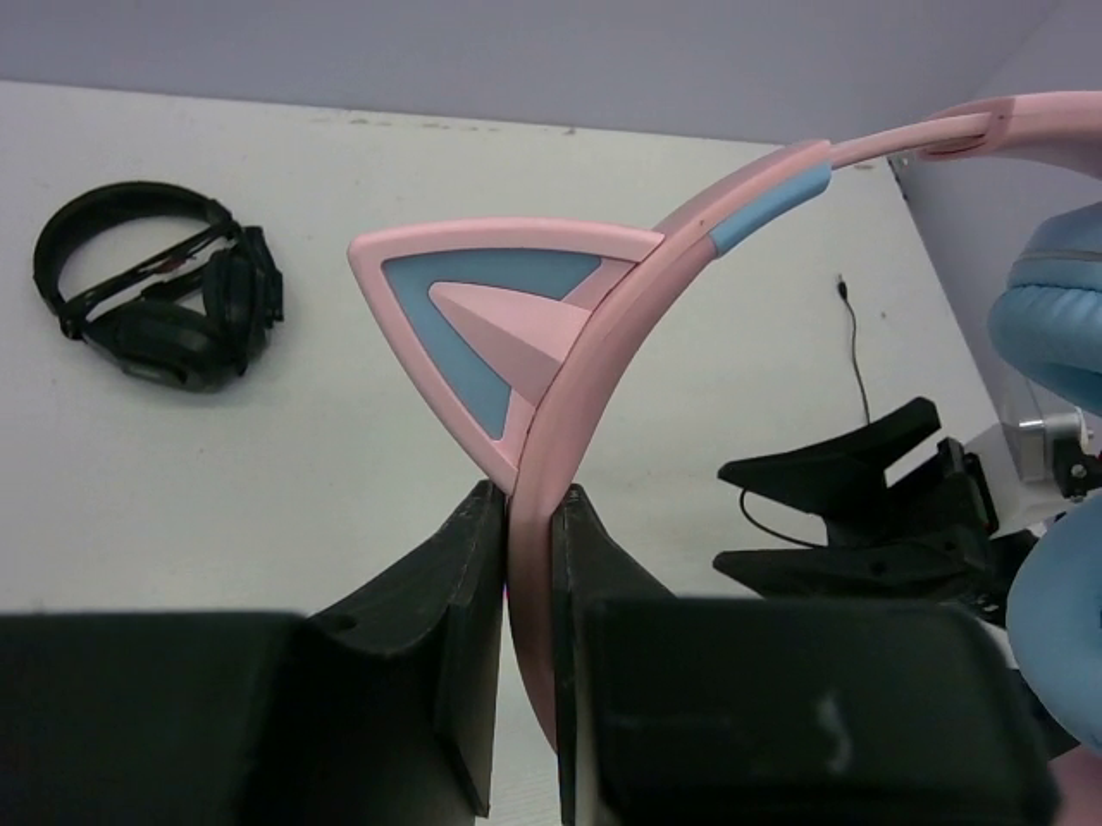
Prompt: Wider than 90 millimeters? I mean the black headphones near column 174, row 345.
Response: yes

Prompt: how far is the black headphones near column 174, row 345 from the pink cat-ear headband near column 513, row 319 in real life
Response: around 451 millimeters

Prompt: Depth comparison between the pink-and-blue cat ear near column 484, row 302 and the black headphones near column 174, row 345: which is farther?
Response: the black headphones

